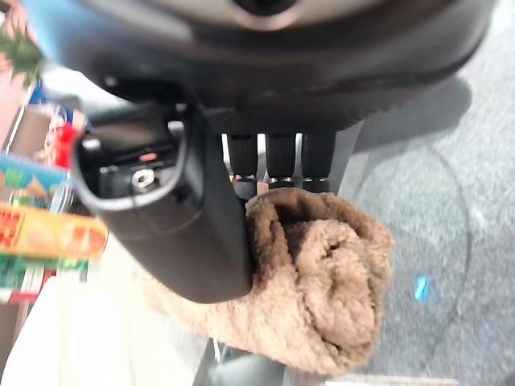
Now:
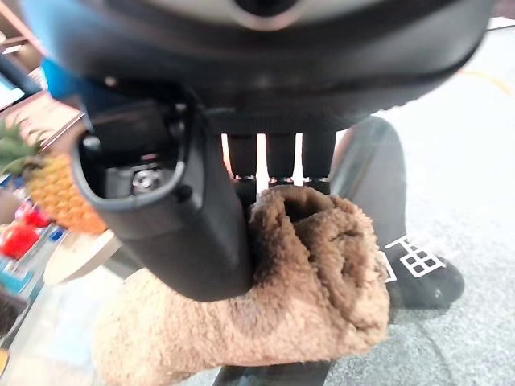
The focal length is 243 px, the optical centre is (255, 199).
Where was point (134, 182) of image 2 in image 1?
on the gripper
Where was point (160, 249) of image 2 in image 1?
on the gripper
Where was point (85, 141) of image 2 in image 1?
on the gripper
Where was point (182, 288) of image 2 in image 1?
on the gripper
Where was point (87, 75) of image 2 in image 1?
on the gripper
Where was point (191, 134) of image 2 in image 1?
on the gripper
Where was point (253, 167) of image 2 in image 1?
on the gripper
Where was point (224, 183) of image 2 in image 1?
on the gripper
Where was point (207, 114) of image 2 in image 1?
on the gripper
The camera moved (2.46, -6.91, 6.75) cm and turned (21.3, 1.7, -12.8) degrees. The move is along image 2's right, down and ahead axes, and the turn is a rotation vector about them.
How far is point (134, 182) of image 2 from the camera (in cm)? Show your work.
Same point in image 1: it moves with the camera, so can't triangulate
Depth ≈ 5.8 cm
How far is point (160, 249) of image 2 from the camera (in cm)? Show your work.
Same point in image 1: it moves with the camera, so can't triangulate
Depth ≈ 6.6 cm
